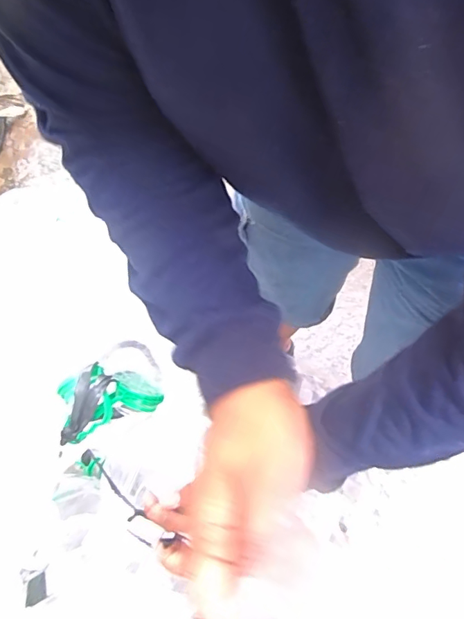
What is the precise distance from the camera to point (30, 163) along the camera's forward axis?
1.638 m

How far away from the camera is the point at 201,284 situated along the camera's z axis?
27.7 cm

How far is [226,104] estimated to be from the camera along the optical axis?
211mm

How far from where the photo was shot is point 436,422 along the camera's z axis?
12.53 inches

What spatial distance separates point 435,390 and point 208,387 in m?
0.149

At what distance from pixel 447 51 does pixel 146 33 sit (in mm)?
111

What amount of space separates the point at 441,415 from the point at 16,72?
1.105 feet

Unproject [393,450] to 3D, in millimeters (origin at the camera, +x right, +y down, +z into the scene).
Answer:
(115, 100, 341)

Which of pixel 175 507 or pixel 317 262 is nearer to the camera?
pixel 175 507

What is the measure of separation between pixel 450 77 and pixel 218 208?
7.28 inches

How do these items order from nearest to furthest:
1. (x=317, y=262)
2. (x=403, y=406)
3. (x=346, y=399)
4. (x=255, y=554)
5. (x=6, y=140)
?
(x=255, y=554)
(x=403, y=406)
(x=346, y=399)
(x=317, y=262)
(x=6, y=140)

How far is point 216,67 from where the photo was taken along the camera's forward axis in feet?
0.628

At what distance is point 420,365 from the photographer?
32.7cm

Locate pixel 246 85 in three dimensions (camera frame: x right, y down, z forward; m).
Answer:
(0.006, -0.091, 0.195)

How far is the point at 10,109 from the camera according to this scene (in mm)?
1767

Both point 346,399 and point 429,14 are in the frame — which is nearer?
point 429,14

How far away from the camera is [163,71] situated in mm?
204

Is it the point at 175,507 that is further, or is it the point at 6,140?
the point at 6,140

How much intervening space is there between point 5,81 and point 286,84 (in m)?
2.177

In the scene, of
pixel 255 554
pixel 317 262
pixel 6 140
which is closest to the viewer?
pixel 255 554

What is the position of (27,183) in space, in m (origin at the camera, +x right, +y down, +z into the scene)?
(-0.664, -0.408, 1.556)

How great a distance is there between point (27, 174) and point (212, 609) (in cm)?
165.7

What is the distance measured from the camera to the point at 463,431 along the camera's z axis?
31.1 centimetres
